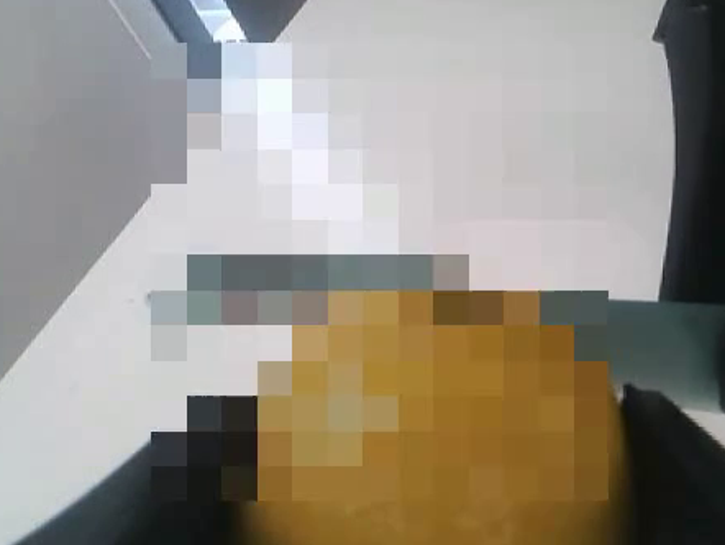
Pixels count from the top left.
Operator: please estimate depth for the surface at (x=453, y=360)
(in inches) Answer in JSON.
Robot: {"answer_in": 3.8}
Operator: Which has the larger distance to the camera, the surface at (x=553, y=412) or the surface at (x=350, y=151)? Answer in JSON.
Robot: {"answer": "surface at (x=350, y=151)"}
Operator: Quick one: the surface at (x=164, y=79) nearer the lens than the surface at (x=148, y=286)? Answer in JSON.
Robot: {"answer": false}
Operator: I'm trying to figure out if the surface at (x=246, y=132) or the surface at (x=661, y=439) is closer to the camera. Which? Answer in JSON.
Robot: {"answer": "surface at (x=661, y=439)"}
Operator: What's the length of the vector from the surface at (x=661, y=439) to the surface at (x=148, y=286), in inches? Answer in JSON.
Robot: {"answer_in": 23.1}
